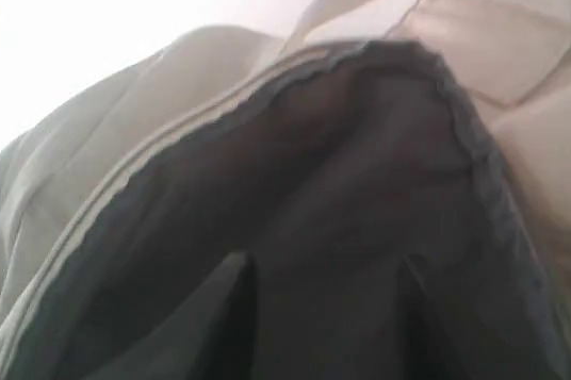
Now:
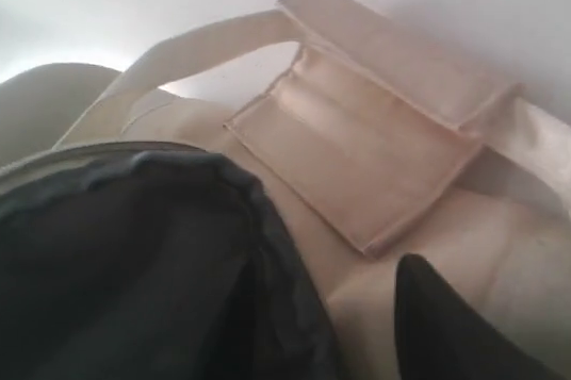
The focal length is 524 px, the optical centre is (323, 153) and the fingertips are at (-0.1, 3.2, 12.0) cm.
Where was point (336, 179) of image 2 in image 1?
[474, 65]
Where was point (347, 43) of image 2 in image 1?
out of view
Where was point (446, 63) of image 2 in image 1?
out of view
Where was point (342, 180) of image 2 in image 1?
[479, 65]
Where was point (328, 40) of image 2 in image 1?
out of view
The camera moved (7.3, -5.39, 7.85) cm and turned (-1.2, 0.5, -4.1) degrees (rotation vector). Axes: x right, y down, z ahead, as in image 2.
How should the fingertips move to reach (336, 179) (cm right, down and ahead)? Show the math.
Match in image 1: (474, 65)
Lens distortion: small
Corrected for the turn = (474, 65) rotated by (1.2, -0.5, 4.1) degrees = (476, 65)
Shift in x = 476 - 336 = 140 px
Pixels from centre = 476 - 323 = 153 px
Depth = (focal length * move right - pixels from centre * move ahead) / shift = (524 * 7.3 - 153 * 7.85) / 140 = (3825.2 - 1201.05) / 140 = 2624.15 / 140 = 18.7 cm
Right of the camera = (x - centre x) * depth / focal length = (336 - 323) * 18.7 / 524 = 0.5 cm
Down from the camera = (y - centre y) * depth / focal length = (179 - 153) * 18.7 / 524 = 0.9 cm
From the fingertips = (right, down, depth) - fingertips = (0.5, 0.9, 18.7) - (-0.1, 3.2, 12.0) = (0.6, -2.3, 6.7) cm
Would the fingertips close on that exact spot? no
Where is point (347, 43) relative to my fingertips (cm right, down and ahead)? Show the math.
Match in image 1: out of view, so can't triangulate
Depth ~ 20.2 cm
Right of the camera = (x - centre x) * depth / focal length = (347 - 323) * 20.2 / 524 = 0.9 cm
Down from the camera = (y - centre y) * depth / focal length = (43 - 153) * 20.2 / 524 = -4.2 cm
From the fingertips = (right, down, depth) - fingertips = (0.9, -4.2, 20.2) - (-0.1, 3.2, 12.0) = (1.0, -7.4, 8.2) cm
Would the fingertips close on that exact spot? no
